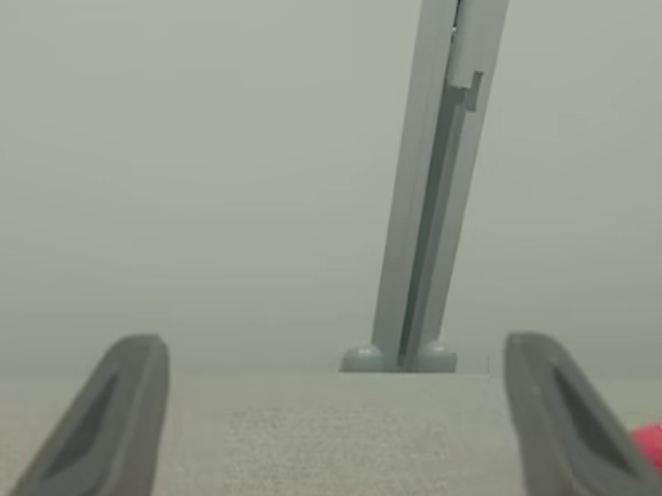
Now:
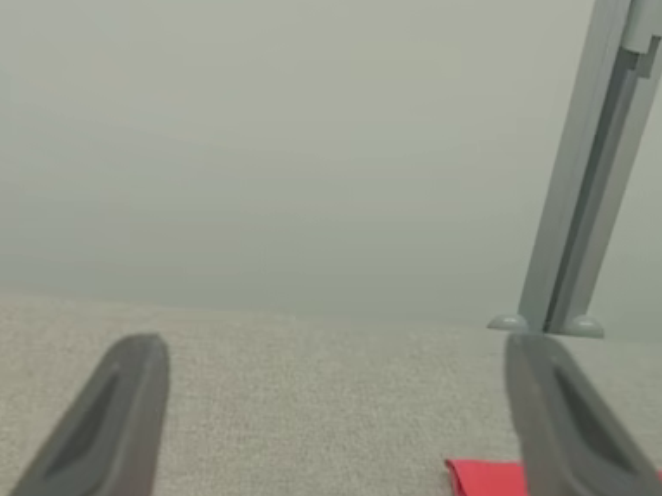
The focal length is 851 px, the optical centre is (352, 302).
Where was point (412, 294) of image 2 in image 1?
[263, 334]
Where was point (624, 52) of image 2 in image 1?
[450, 88]
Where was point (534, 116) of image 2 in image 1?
[368, 153]
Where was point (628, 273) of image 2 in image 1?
[474, 299]
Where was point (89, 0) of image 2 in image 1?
out of view
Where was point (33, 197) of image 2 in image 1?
out of view
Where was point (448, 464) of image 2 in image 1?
out of view
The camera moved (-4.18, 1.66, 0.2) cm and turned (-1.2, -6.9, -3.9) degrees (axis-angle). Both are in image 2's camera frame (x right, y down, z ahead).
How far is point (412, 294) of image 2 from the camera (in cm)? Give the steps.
Match in image 1: (263, 334)
Lens distortion: small
Corrected for the turn = (263, 334) rotated by (1.2, 6.9, 3.9) degrees = (364, 313)
Parallax in x = 364 − 412 = -48 px
Pixels from centre = 364 − 352 = 12 px
Depth = (focal length × move right − pixels from centre × move ahead) / parallax = (851 × (-4.18) − 12 × 0.2) / (-48) = (-3557.18 − 2.4) / (-48) = -3559.58 / (-48) = 74.2 cm
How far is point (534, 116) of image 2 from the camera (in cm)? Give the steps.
Match in image 1: (368, 153)
Lens distortion: small
Corrected for the turn = (368, 153) rotated by (1.2, 6.9, 3.9) degrees = (482, 138)
Parallax in x = 482 − 534 = -52 px
Pixels from centre = 482 − 352 = 130 px
Depth = (focal length × move right − pixels from centre × move ahead) / parallax = (851 × (-4.18) − 130 × 0.2) / (-52) = (-3557.18 − 26) / (-52) = -3583.18 / (-52) = 68.9 cm
